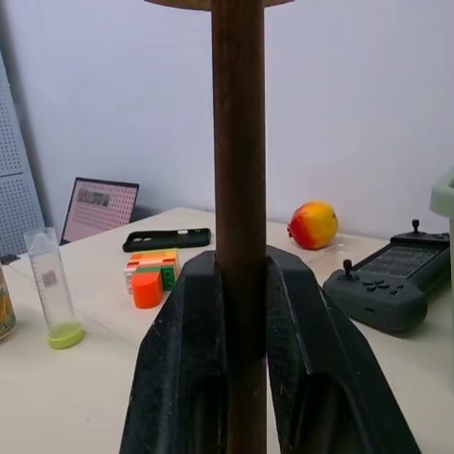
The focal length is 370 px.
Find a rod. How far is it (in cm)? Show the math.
Pixel: (238, 61)
Edges: (217, 227), (265, 226)
Size in the image = √((265 − 217)² + (227 − 226)²) = 48 px
Physical size ≈ 1.1 cm
Depth = focal length × physical size / size in the image = 370 × 1.1 / 48 = 8.5 cm
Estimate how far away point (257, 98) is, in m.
0.08
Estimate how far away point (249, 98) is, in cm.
7.8
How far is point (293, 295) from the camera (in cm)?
7.0
